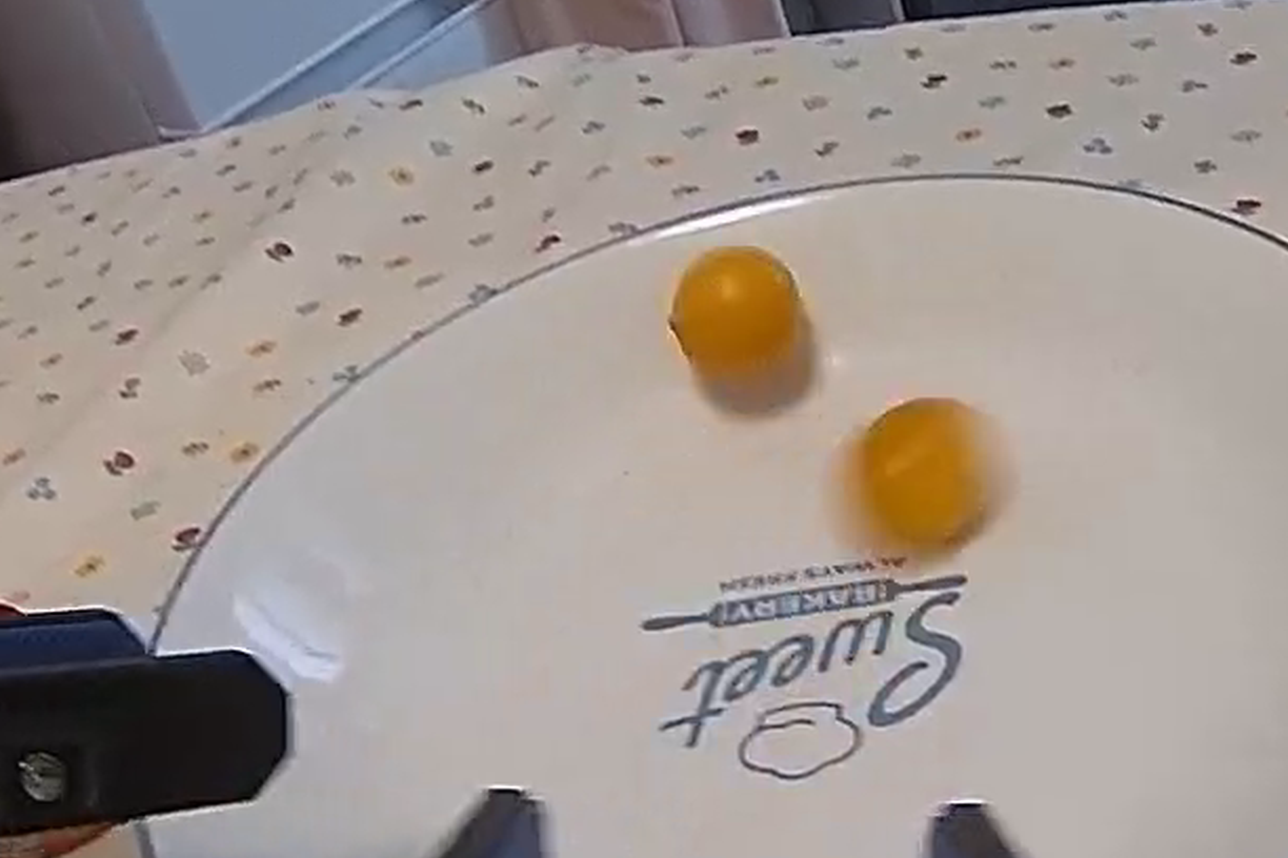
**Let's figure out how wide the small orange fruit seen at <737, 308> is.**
1.0 inches

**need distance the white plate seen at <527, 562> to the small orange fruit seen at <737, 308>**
Approximately 2.4 inches.

